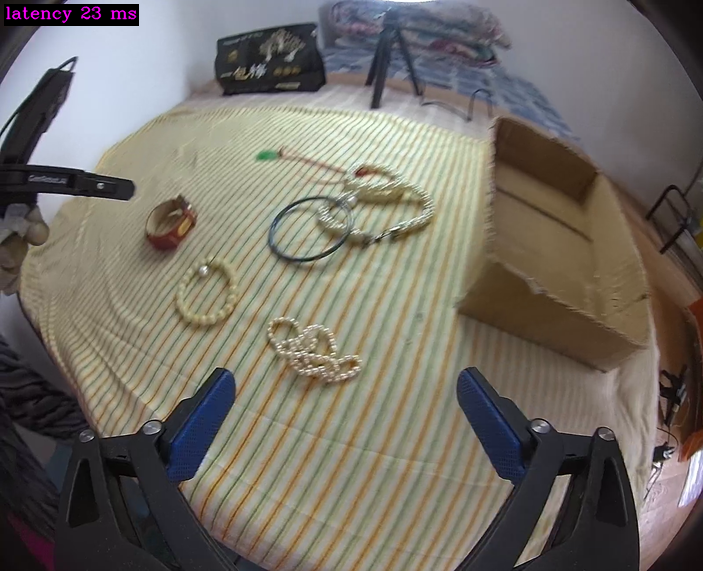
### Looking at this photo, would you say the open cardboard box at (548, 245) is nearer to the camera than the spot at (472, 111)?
Yes

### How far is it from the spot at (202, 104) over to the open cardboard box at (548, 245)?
66.0 centimetres

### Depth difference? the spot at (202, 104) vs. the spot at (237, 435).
27.9 centimetres

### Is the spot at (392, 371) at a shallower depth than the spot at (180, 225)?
Yes

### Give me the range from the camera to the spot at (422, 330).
17.6 centimetres

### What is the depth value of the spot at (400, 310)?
18.3 centimetres

